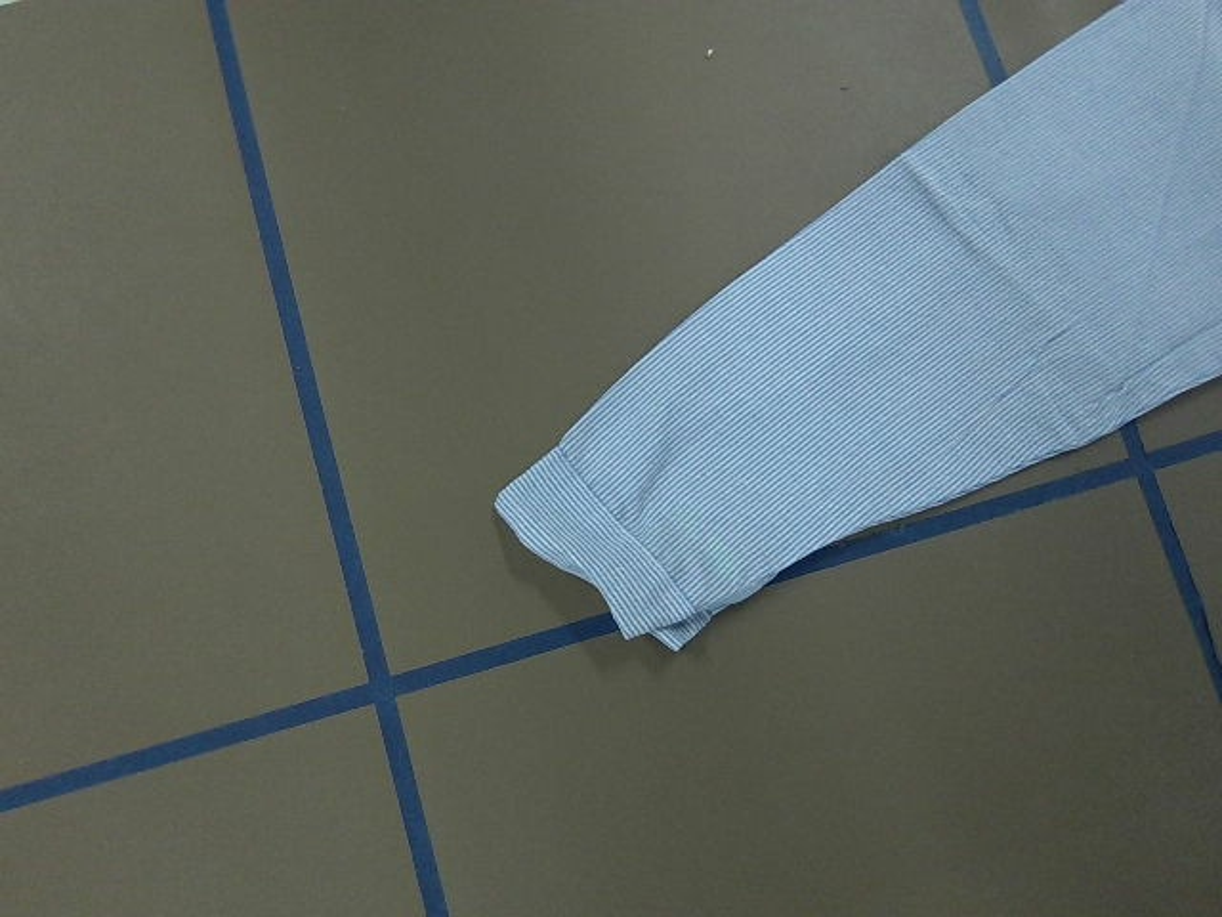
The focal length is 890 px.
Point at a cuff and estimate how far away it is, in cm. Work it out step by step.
Pixel: (548, 507)
Edges: (521, 473), (658, 628)
Apparent size = sqrt((658 - 521)**2 + (628 - 473)**2) = 207 px
Real size ~ 10.1 cm
Distance from the camera = focal length * real size / apparent size = 890 * 10.1 / 207 = 43.4 cm
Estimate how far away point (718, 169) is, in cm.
47.4
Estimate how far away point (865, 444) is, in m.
0.453
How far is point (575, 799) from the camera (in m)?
0.423
